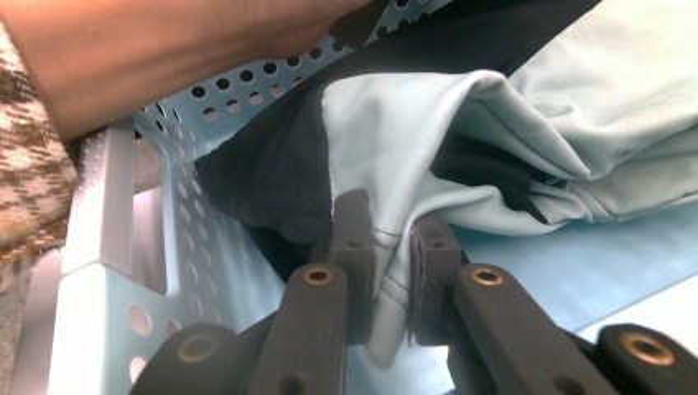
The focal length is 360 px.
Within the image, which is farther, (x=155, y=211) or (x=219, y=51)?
(x=155, y=211)

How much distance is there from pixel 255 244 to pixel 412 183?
0.131 metres

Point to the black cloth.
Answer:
(272,190)

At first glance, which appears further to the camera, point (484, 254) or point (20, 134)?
point (484, 254)

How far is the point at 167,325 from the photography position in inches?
4.25

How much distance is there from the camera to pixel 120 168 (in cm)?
12.7

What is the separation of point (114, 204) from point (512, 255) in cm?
16.9

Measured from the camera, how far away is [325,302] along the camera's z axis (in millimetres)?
63

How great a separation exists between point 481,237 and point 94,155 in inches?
6.74

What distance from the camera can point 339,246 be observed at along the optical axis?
3.07 inches

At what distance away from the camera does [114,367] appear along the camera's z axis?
8.4 cm

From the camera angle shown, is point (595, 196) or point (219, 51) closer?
point (219, 51)

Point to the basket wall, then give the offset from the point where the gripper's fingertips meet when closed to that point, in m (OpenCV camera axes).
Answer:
[107,305], offset (-0.071, 0.022, -0.020)

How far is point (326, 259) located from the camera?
81mm

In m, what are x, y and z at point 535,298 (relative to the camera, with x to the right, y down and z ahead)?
(0.084, 0.046, 0.160)

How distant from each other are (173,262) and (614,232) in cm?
20.0

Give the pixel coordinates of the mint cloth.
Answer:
[577, 107]

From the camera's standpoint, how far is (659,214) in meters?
0.174

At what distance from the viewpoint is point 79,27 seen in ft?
0.299

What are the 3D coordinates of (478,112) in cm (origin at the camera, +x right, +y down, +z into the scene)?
(4.1, -2.7, 11.2)
